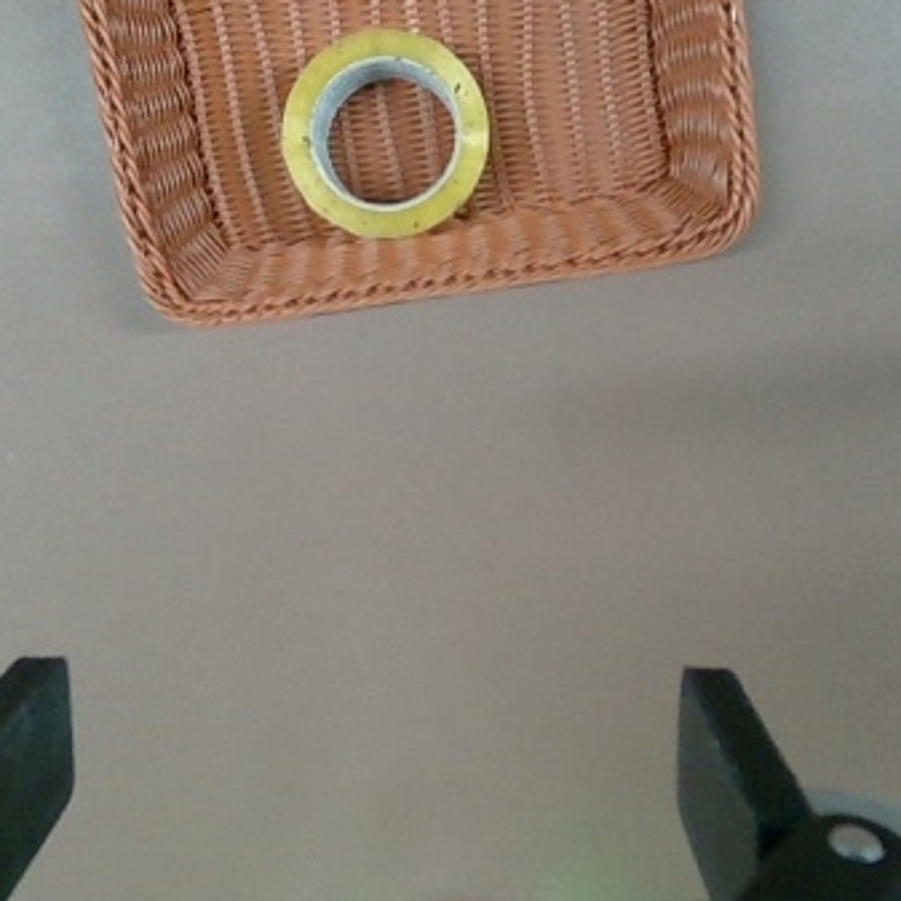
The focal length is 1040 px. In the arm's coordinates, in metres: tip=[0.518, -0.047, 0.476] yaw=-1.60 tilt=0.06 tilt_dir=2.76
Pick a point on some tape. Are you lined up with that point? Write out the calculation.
Tape: pixel (370, 54)
Going straight down, the gripper lands at: (440, 324)
Error right in the image ≈ -0.035 m
Error up in the image ≈ 0.154 m
Image right, in the arm's axes = (cos(yaw), sin(yaw)) = (cos(-1.60), sin(-1.60)) = (-0.029, -1.000)
Image up, in the arm's axes = (-sin(yaw), cos(yaw)) = (1.000, -0.029)
Move = error right × image right + error up × image up = -0.035 × (-0.029, -1.000) + 0.154 × (1.000, -0.029) = (0.155, 0.031) m
Target = tip + move = (0.518, -0.047) + (0.155, 0.031) = (0.673, -0.016) m
Length of the move = √(0.155² + 0.031²) = 0.158 m
Lined up (within 0.02 m)? 0.158 ≥ 0.02, so no
